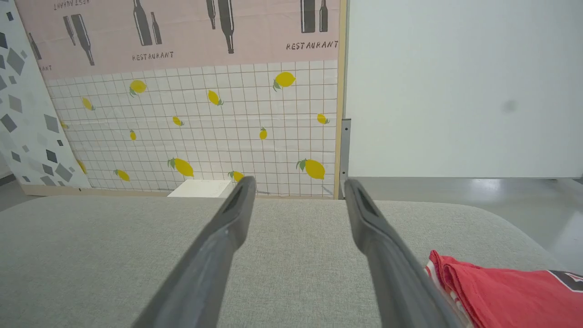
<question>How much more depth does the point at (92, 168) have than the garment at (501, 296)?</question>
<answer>Roughly 35.3 inches</answer>
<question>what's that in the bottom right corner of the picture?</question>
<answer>it's a piece of red fabric, maybe a folded piece of clothing.</answer>
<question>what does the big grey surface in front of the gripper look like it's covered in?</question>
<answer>grey woven fabric</answer>
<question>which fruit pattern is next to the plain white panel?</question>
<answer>the yellow lemons on a white grid are next to the plain white panel.</answer>
